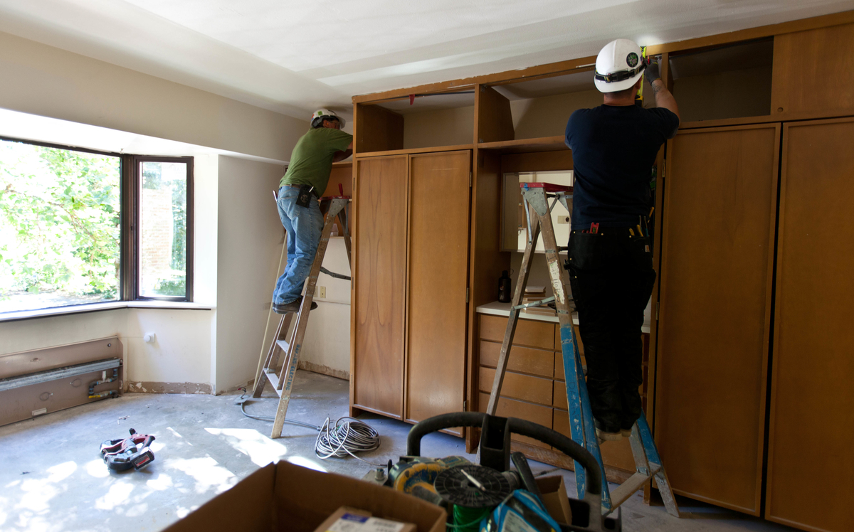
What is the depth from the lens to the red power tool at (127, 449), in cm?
271.5
